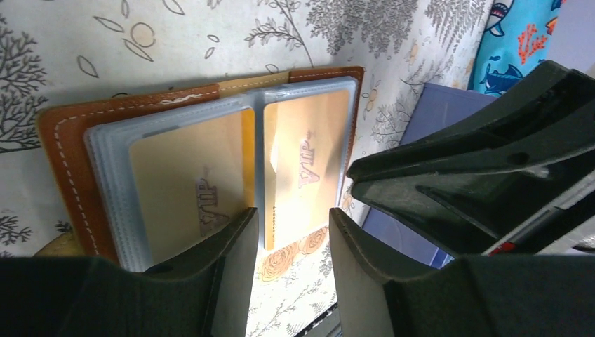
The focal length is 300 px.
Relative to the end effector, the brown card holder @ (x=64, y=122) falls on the left.
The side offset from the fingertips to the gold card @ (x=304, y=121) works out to 0.2 inches right.
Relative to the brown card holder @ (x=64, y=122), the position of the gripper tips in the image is lower.
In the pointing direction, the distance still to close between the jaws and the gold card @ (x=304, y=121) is 1.2 inches.
